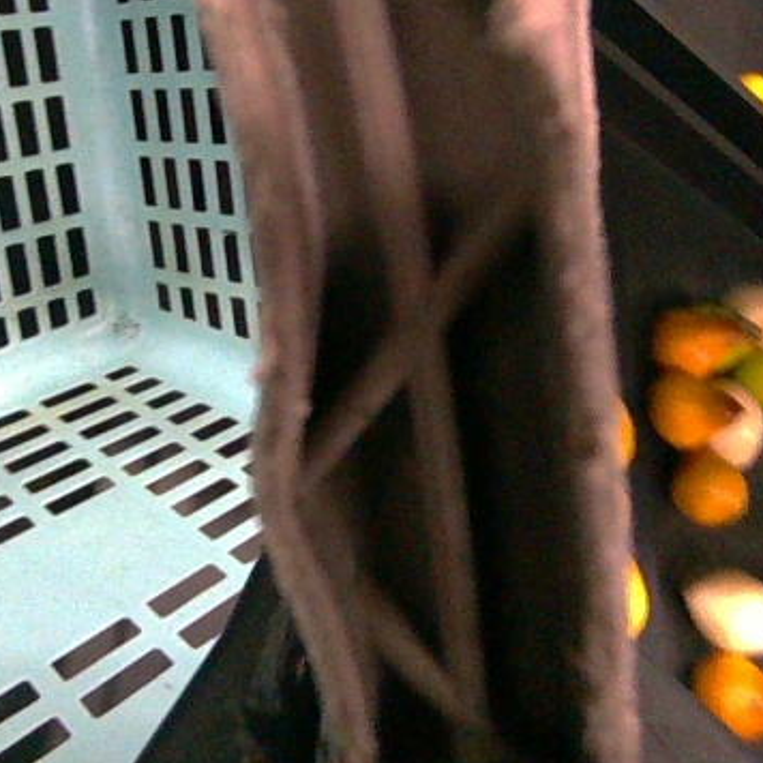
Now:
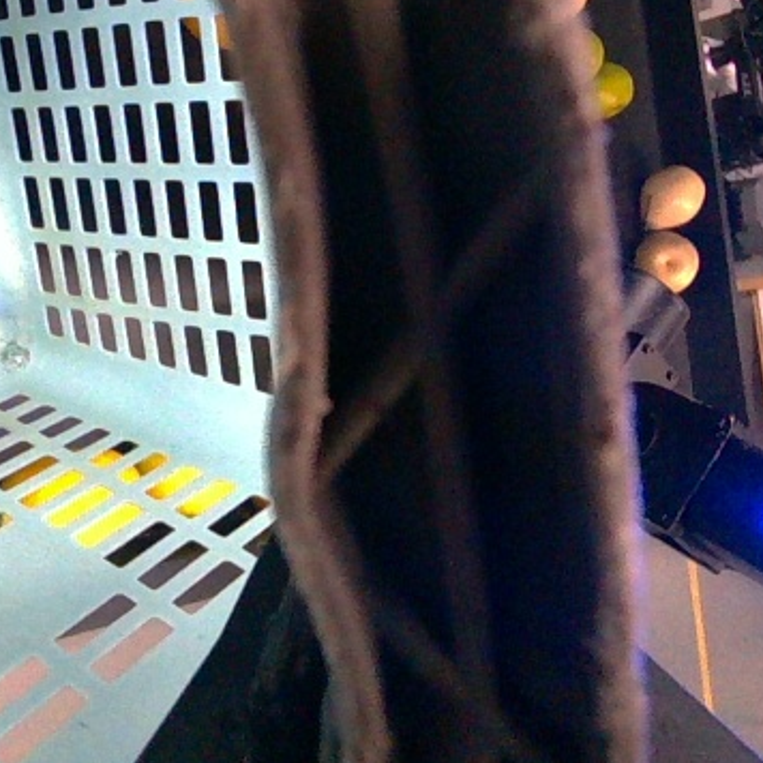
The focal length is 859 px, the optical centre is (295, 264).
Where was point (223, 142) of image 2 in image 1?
hidden
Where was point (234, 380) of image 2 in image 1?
hidden
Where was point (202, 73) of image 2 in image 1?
hidden
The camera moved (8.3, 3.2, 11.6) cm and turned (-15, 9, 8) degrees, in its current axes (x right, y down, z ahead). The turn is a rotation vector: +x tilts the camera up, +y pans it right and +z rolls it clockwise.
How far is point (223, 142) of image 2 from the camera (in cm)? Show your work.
Match in image 1: hidden, so can't triangulate
Estimated depth ≈ 27.7 cm
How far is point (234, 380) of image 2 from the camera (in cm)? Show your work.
Match in image 1: hidden, so can't triangulate
Estimated depth ≈ 29.9 cm
